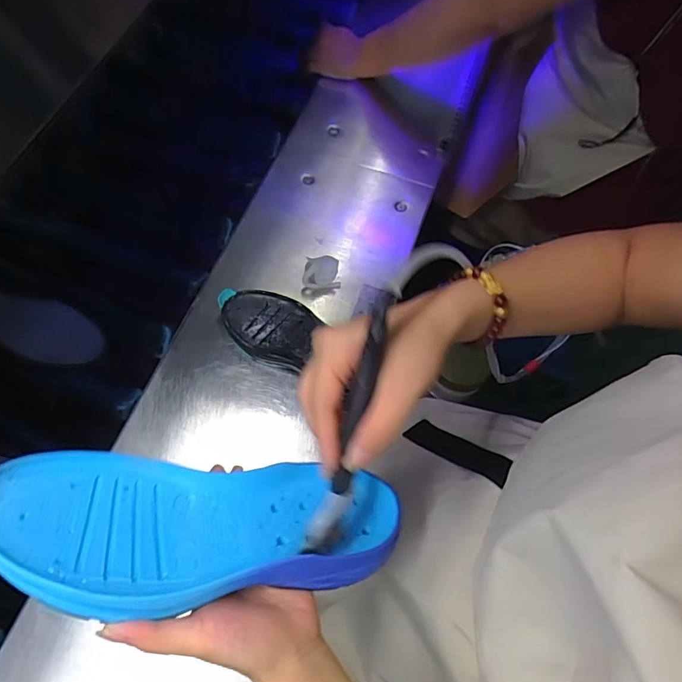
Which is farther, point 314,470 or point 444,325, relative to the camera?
point 314,470

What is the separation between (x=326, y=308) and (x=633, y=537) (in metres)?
0.45

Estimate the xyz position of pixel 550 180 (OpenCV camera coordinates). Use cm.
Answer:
(33.0, -25.5, 77.8)

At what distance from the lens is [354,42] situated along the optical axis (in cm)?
83.9

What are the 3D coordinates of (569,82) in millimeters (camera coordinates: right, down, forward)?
(337, -384, 731)

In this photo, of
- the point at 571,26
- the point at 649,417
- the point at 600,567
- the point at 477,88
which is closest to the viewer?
the point at 600,567

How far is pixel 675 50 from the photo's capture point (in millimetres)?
582

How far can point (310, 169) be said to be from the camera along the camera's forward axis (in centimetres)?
72.7

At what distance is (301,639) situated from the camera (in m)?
0.28

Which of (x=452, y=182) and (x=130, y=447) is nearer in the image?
(x=130, y=447)

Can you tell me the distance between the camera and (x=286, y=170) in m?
0.72

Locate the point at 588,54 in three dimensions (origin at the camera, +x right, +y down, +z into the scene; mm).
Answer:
(345, -403, 694)

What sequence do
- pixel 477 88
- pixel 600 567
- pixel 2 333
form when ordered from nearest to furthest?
pixel 600 567
pixel 2 333
pixel 477 88

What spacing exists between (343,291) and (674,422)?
43.6cm

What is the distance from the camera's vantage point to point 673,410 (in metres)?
0.23

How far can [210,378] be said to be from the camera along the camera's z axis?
0.55 m

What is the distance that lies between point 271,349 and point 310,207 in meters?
0.25

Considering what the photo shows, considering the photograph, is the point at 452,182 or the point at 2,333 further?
the point at 452,182

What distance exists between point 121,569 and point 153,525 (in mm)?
33

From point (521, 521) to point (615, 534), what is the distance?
0.197 ft

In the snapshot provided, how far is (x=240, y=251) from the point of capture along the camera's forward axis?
2.059 ft

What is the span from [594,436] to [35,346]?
0.61 m

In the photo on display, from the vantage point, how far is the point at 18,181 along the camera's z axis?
2.181 ft
